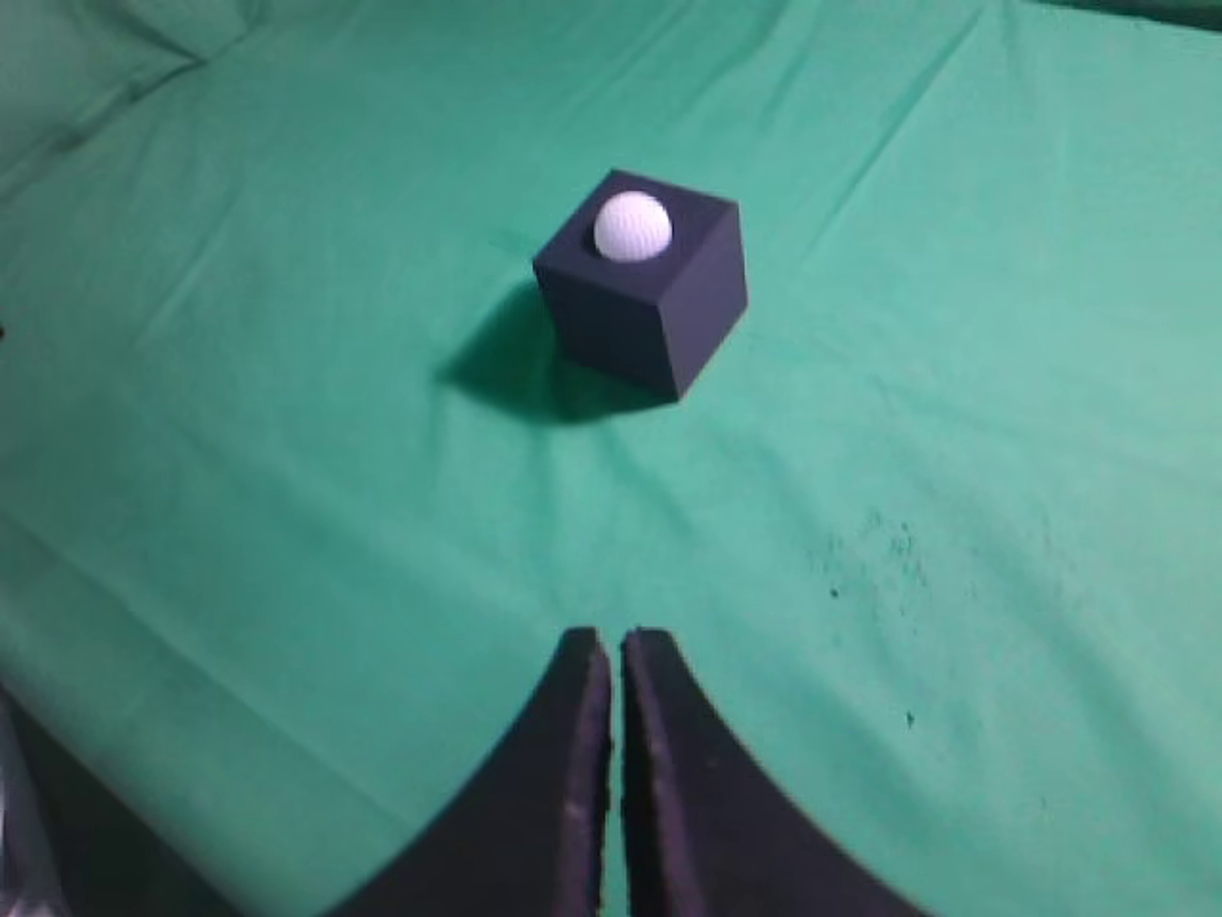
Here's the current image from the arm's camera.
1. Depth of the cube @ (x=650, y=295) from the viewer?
44.8 cm
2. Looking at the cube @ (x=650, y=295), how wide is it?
11.3 cm
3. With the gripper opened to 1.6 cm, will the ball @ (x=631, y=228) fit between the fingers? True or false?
false
